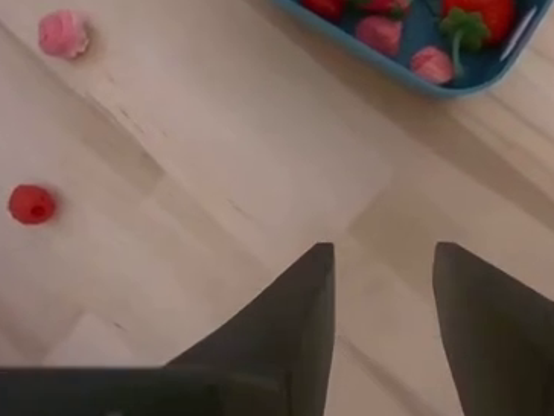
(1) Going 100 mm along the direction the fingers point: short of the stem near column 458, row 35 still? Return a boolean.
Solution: True
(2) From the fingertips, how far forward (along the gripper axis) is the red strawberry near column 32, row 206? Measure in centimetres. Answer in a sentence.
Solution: The gripper's remaining advance to be level with the red strawberry near column 32, row 206 is 16.4 cm.
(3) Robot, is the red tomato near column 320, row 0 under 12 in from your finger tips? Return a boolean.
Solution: True
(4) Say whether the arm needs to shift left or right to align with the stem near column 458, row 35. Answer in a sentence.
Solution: Horizontally, the stem near column 458, row 35 is offset from the gripper to the right.
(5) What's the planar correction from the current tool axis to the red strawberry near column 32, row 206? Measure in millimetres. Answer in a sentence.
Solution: In the gripper's frame, pointing the fingers straight at the red strawberry near column 32, row 206 calls for a shift of 192 mm to the left and 62 mm down.
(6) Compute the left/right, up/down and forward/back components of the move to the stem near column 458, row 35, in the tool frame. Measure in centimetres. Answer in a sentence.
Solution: The hand-frame displacement from the fingertips to the stem near column 458, row 35 is 5.3 cm to the right, 3.1 cm up and 18.9 cm forward.
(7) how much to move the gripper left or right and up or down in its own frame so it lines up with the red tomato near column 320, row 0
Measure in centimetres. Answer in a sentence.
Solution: To center the red tomato near column 320, row 0 on the tool axis, the gripper moves 2.5 cm to the left and 4.9 cm up.
